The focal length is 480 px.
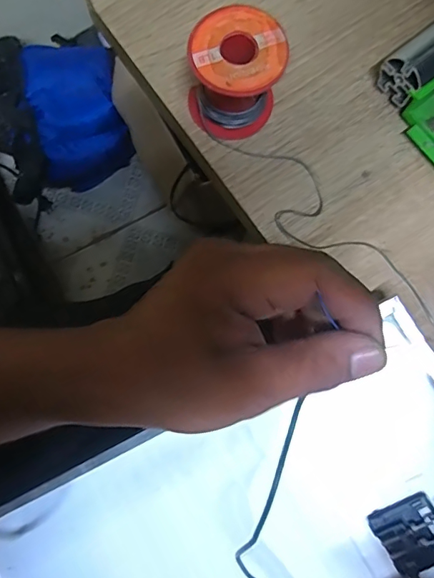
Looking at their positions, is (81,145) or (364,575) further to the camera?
(81,145)

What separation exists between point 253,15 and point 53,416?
238 mm

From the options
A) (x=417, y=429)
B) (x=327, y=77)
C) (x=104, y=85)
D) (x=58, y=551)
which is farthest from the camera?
(x=104, y=85)

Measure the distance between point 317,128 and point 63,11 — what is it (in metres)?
0.868

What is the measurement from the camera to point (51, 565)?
13.63 inches

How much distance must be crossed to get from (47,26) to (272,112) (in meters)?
0.859

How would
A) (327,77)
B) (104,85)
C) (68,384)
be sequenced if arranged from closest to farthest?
(68,384), (327,77), (104,85)

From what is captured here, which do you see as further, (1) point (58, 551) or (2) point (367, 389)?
(1) point (58, 551)

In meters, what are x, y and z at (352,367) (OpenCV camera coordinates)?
(0.056, 0.032, 0.204)

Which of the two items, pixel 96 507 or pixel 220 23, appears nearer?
pixel 220 23

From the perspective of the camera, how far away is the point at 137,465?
1.048 ft

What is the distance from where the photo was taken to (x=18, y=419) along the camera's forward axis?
263 mm

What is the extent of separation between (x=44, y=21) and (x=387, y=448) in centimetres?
101.2

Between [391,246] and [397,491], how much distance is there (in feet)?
0.457

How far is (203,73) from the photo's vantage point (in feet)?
0.812

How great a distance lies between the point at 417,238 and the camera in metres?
0.293

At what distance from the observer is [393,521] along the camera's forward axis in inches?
10.86

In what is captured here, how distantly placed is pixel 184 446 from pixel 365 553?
11.7cm

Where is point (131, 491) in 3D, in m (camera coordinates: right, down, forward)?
(-0.058, 0.135, 0.323)

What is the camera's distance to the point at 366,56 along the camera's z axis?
308mm

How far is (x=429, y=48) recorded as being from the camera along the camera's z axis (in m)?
0.273

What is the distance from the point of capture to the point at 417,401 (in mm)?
273

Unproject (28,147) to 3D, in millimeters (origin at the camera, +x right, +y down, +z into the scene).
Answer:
(-377, -283, 914)
